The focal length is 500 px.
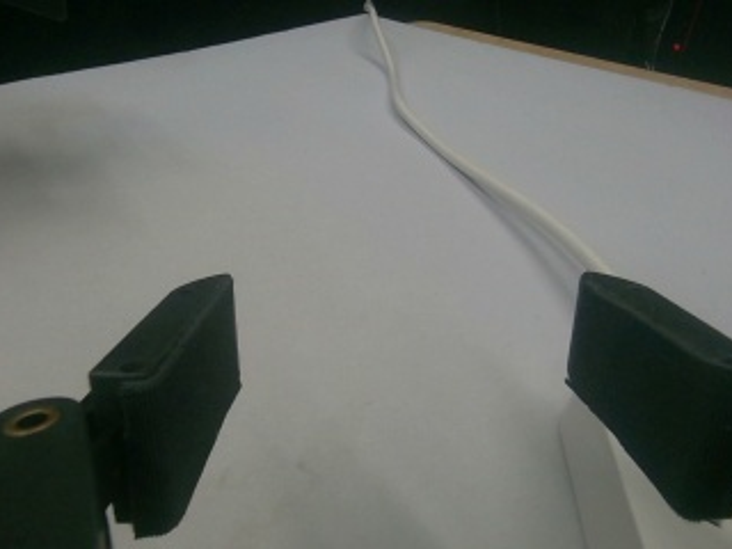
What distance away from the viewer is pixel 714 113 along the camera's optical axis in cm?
37.1

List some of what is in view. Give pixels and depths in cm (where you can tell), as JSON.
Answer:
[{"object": "cable", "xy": [463, 161]}, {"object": "strip", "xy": [605, 486], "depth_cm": 12.2}]

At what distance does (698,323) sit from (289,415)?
121 mm

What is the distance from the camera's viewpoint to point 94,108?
0.395 metres

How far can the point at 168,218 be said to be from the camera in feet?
0.856

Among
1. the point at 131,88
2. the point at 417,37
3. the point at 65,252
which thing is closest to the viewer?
the point at 65,252

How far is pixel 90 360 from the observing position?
0.599 feet

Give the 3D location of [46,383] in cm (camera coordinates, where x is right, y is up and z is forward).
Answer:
(-11.4, -3.9, 17.3)

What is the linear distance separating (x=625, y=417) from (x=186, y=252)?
0.204 m

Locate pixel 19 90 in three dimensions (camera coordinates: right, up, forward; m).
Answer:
(-0.313, 0.166, 0.436)

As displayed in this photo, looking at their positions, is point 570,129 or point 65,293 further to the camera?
point 570,129

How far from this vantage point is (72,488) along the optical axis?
0.049 metres

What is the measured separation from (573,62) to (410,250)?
35.7cm

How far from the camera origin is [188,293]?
86 millimetres

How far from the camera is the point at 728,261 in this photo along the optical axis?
8.95 inches

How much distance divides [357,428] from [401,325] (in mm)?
50

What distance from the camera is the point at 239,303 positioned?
0.682ft

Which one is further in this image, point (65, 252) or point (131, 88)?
point (131, 88)
